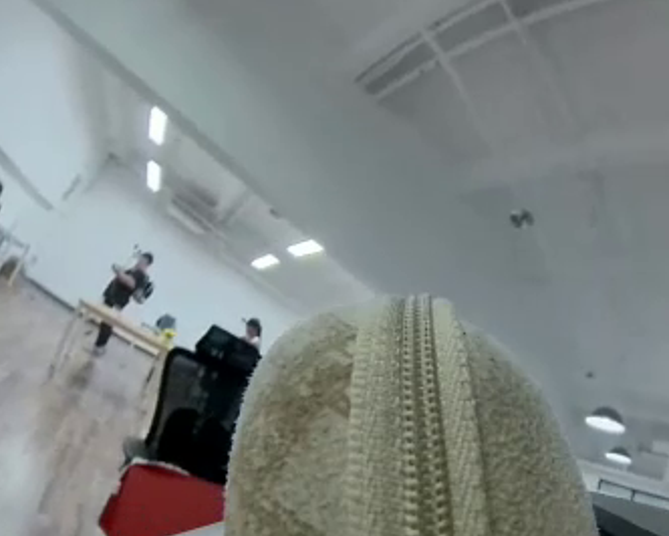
Query: From where this photo was taken, how far away is pixel [534, 256], in feet? Round it.
Result: around 11 ft
Query: Tell me how far it is between pixel [663, 303] and pixel [428, 250]. Report lengths in feet. Round it.
Result: around 10 ft
Query: Find the distance between pixel [375, 226] and the camera. Report lengths in feet. Round it.
Result: around 9 ft
Query: what is distance of pixel [663, 303] to the camera
Report lengths in feet. Round it.
Result: around 7 ft
Query: Camera-to-pixel [639, 168] range, in feet? Round it.
Result: around 6 ft
Query: What's the camera's distance to pixel [464, 75], in feet? Round it.
Result: around 7 ft
